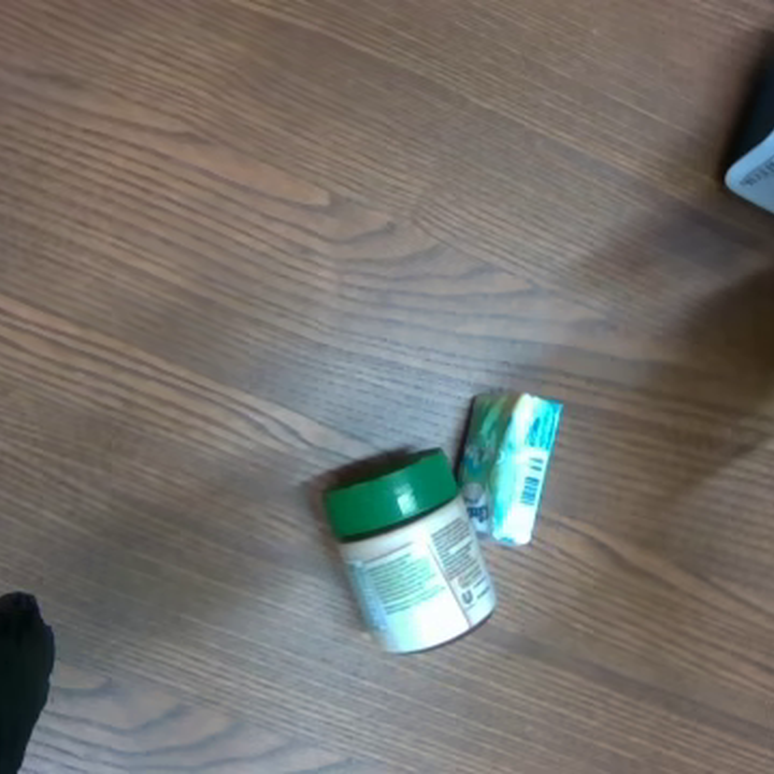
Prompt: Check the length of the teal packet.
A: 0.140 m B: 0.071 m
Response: B

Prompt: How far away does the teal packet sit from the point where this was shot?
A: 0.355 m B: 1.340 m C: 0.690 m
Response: A

